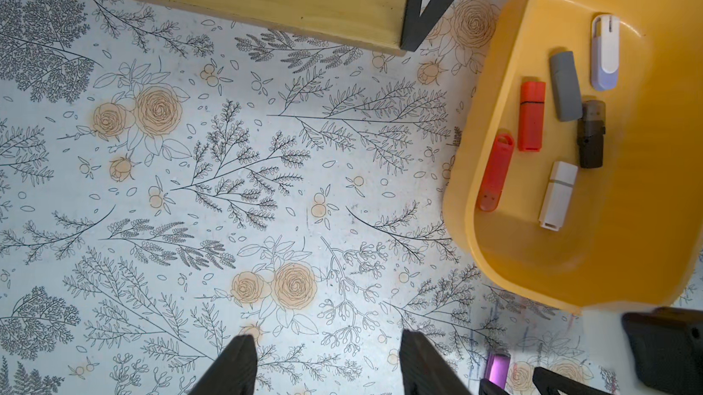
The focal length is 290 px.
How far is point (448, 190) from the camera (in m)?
0.230
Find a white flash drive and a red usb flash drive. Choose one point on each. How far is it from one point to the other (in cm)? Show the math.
White flash drive: pixel (562, 175), depth ≈ 24.4 cm
Red usb flash drive: pixel (494, 175), depth ≈ 24.3 cm
Gap across the image ≈ 5.9 cm
Depth gap = 24.4 - 24.3 = 0.1 cm
Distance = √(gap across the image² + depth gap²) = √(5.9² + 0.1²) = 5.9 cm
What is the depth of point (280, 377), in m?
0.249
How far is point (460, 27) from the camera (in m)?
0.244
